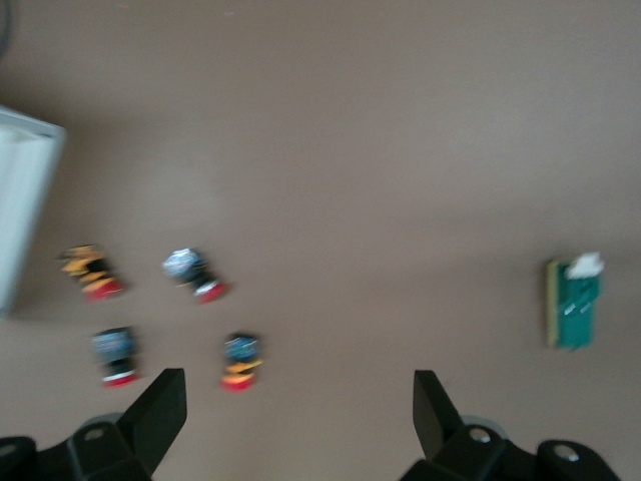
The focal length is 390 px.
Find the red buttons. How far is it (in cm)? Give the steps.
Pixel: (209, 277)
Edge pixels: (171, 252), (219, 295)
Size in the image = sqrt((219 - 171)**2 + (295 - 252)**2) = 64 px
Physical size ~ 8.6 cm
Distance from the camera = focal length * physical size / size in the image = 390 * 8.6 / 64 = 52.4 cm
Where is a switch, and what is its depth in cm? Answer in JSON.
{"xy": [574, 303], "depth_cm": 52.9}
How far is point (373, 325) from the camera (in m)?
0.56
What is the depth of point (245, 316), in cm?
55.9
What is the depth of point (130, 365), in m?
0.56
